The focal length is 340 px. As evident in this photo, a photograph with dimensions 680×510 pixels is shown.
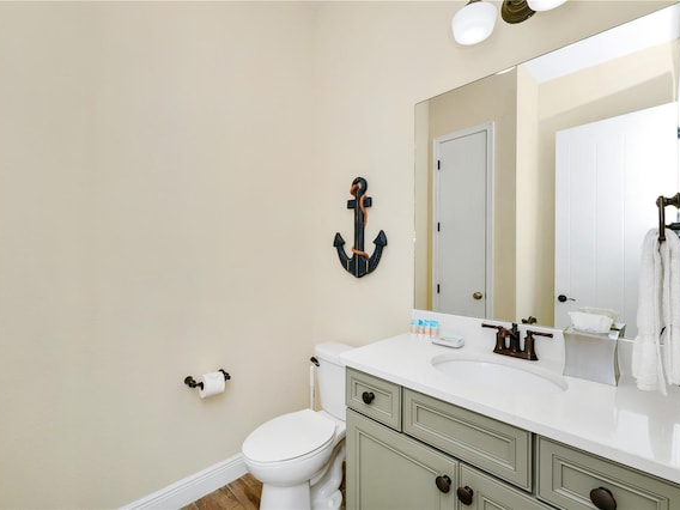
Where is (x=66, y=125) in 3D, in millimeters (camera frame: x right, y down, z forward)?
(-1118, -530, 1361)

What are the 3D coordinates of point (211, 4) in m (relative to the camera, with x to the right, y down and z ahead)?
(-0.68, -1.31, 1.77)

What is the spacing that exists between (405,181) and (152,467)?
1875 mm

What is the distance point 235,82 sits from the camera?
1.89 metres

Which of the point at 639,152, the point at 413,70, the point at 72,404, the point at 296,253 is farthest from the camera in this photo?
the point at 296,253

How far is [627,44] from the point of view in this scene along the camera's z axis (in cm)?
115

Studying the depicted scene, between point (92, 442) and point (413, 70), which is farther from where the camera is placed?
point (413, 70)

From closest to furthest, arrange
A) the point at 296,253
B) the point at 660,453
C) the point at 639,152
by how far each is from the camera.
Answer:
the point at 660,453 → the point at 639,152 → the point at 296,253

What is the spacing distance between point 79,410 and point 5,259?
0.67 metres

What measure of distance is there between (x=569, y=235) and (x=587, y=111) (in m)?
0.44

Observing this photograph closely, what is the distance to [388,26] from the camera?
72.5 inches

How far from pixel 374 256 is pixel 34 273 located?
1.51 metres

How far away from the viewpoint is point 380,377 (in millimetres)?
1219

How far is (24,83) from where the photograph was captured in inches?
49.7

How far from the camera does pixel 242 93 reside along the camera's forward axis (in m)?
1.92

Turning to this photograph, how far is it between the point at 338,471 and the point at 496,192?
156 centimetres

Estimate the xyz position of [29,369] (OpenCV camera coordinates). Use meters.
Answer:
(-1.20, 0.44, 1.28)

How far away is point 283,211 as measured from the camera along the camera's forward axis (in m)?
2.13

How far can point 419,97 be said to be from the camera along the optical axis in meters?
1.73

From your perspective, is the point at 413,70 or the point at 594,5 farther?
the point at 413,70

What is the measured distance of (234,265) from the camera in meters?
1.90

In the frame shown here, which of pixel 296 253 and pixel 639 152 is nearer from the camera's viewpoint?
pixel 639 152

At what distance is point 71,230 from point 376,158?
149 centimetres
